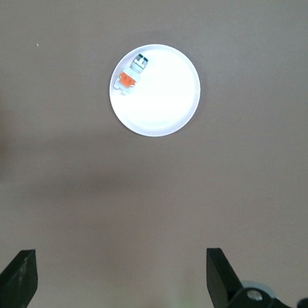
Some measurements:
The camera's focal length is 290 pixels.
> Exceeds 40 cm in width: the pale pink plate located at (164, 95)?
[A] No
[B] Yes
A
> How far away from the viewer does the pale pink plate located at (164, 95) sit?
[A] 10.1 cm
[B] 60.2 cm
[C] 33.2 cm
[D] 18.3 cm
B
